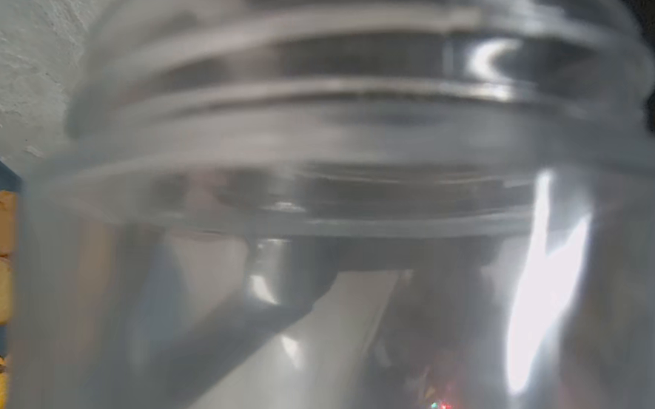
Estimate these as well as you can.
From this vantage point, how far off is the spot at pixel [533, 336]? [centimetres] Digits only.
4.4

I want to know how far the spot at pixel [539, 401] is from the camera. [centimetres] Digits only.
4.3

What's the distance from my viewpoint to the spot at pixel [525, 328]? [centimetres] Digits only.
4.4

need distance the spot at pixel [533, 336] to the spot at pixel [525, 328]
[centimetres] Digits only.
0.1

